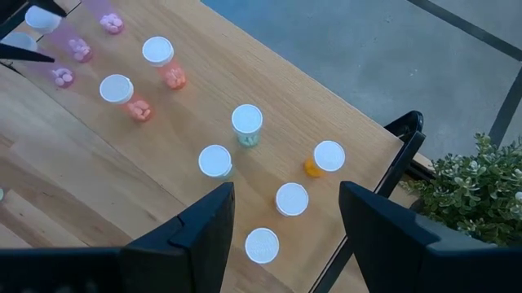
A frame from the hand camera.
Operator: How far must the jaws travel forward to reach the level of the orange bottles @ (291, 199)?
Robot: Approx. 89 mm.
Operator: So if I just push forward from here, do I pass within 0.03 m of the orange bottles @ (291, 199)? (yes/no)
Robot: No
